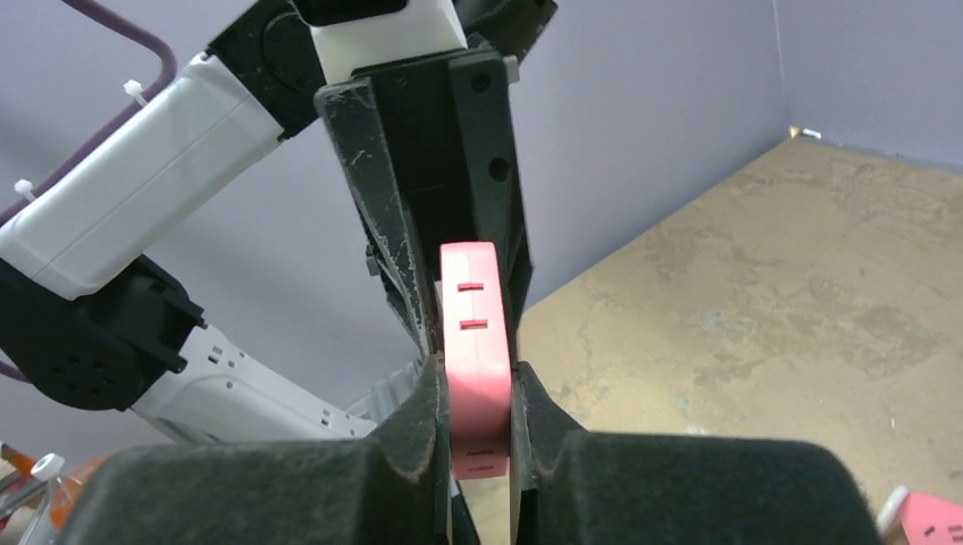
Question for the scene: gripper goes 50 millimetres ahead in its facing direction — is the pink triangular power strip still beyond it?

nope

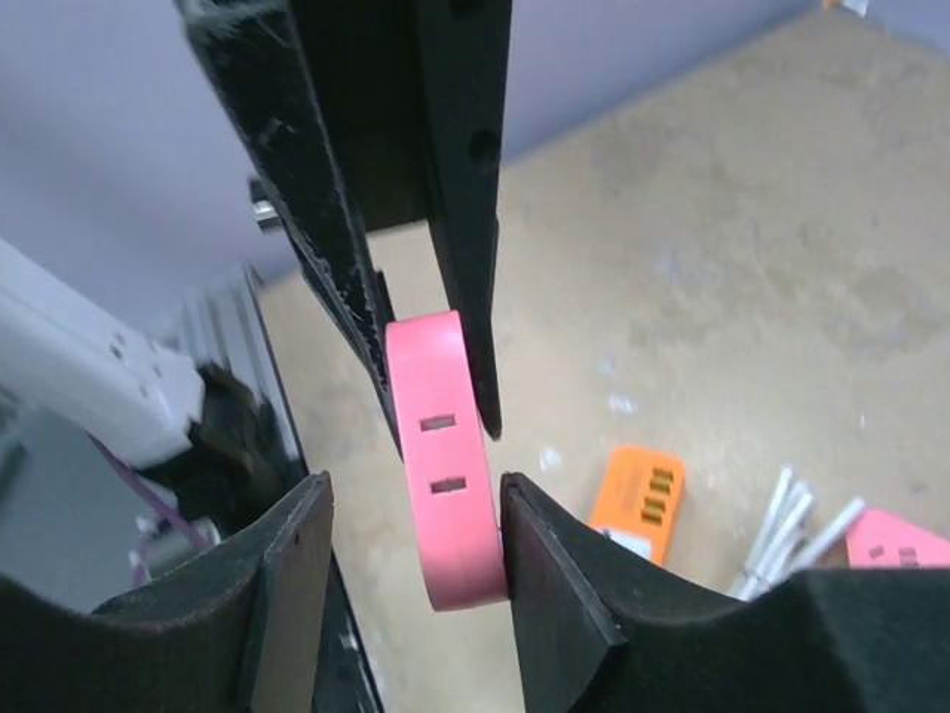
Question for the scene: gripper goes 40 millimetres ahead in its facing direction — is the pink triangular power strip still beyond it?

yep

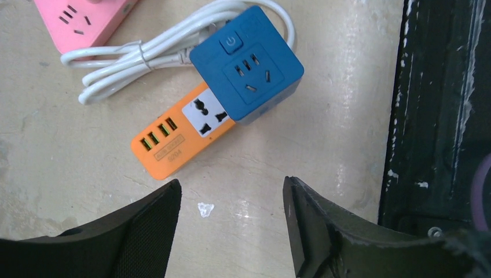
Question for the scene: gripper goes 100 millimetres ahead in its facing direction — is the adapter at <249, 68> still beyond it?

nope

